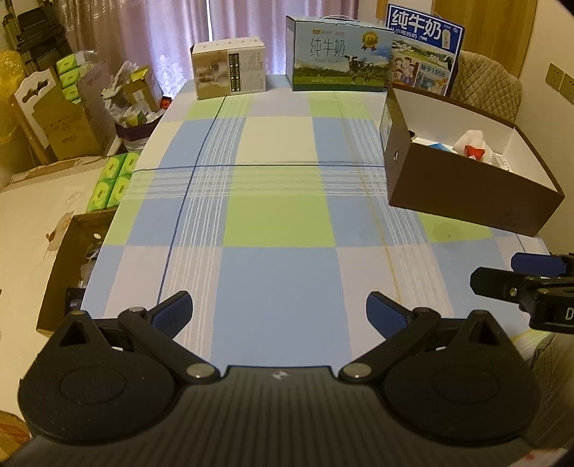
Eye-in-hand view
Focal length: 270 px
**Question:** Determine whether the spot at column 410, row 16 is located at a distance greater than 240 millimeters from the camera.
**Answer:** yep

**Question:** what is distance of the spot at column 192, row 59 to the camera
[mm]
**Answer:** roughly 520 millimeters

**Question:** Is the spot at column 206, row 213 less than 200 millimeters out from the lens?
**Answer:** nope

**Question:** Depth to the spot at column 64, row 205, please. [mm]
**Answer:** roughly 766 millimeters

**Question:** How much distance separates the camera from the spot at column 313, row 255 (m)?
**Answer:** roughly 0.334 meters

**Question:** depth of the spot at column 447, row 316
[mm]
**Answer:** roughly 274 millimeters

